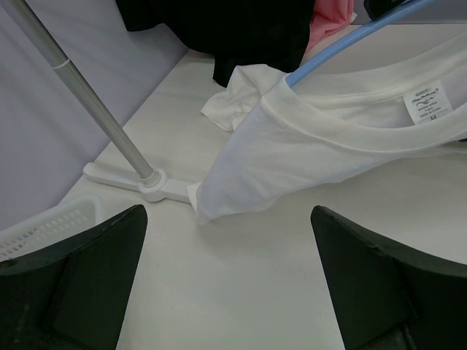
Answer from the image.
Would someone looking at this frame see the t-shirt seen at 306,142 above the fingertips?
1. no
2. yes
2
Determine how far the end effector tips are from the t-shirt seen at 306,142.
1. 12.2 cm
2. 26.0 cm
1
